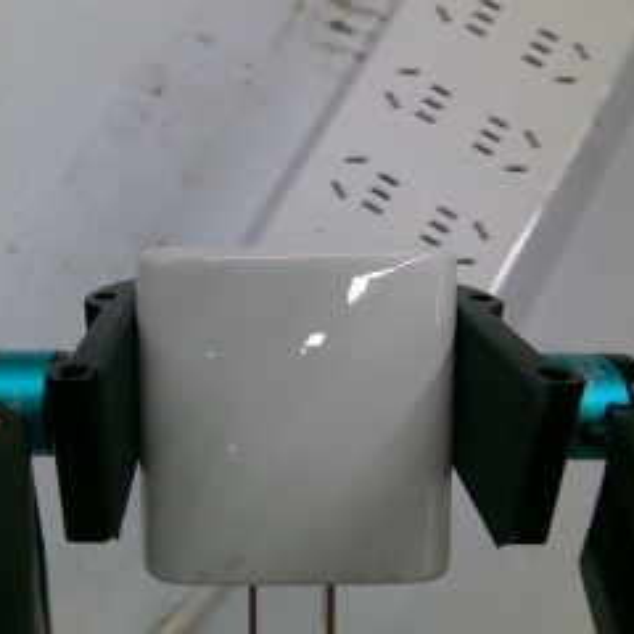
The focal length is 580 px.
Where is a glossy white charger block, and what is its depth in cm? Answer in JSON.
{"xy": [299, 336], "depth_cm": 7.3}
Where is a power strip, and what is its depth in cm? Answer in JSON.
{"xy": [431, 165], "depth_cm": 21.8}
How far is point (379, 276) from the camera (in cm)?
7.4
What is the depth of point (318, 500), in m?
0.076
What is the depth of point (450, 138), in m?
0.219
